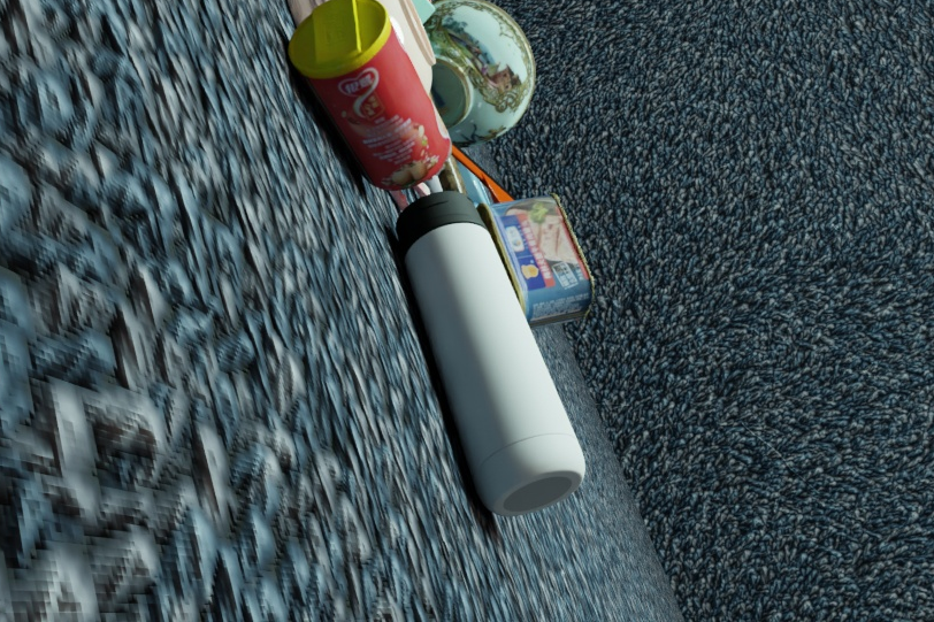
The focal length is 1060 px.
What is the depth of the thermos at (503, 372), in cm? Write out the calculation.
Edges: (435, 192), (541, 507)
Real size across the line of sight ≈ 22.4 cm
Size in pixels = √((541 - 435)² + (507 - 192)²) = 332 px
Depth = focal length × real size / size in pixels = 1060 × 22.4 / 332 = 71.5 cm
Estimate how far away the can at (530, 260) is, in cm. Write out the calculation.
Edges: (517, 200), (569, 320)
Real size across the line of sight ≈ 9.5 cm
Size in pixels = √((569 - 517)² + (320 - 200)²) = 131 px
Depth = focal length × real size / size in pixels = 1060 × 9.5 / 131 = 76.9 cm
